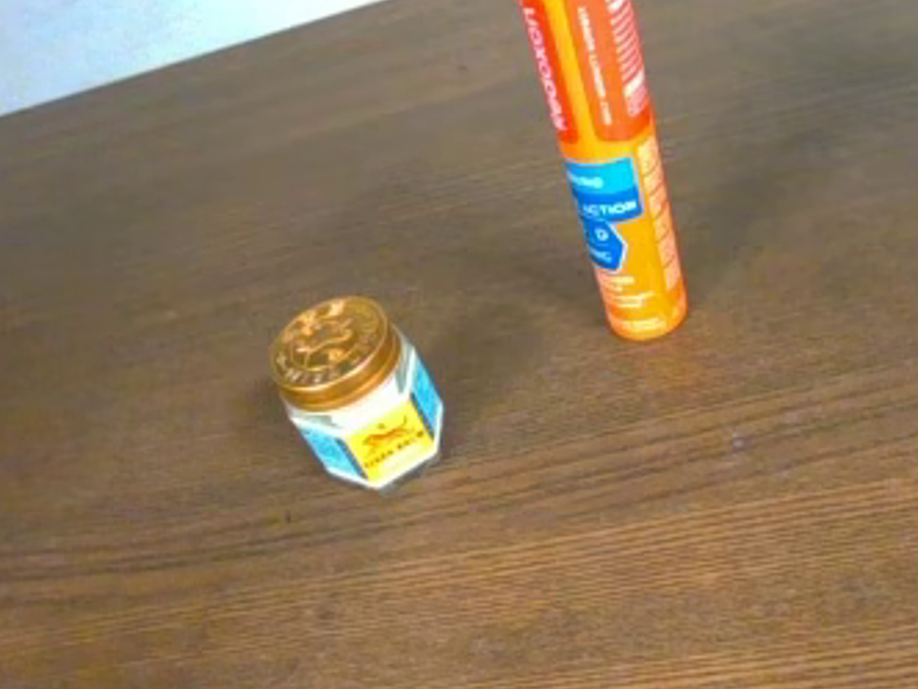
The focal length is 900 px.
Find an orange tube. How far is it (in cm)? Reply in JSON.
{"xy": [595, 40], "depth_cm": 22.7}
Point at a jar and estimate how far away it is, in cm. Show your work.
Location: (349, 372)
Endpoints: (311, 307), (404, 477)
Size in pixels = √((404 − 311)² + (477 − 307)²) = 194 px
Real size ≈ 6.0 cm
Depth = focal length × real size / size in pixels = 900 × 6.0 / 194 = 27.8 cm
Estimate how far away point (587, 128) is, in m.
0.247
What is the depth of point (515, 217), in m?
0.372
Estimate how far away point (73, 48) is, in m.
0.577
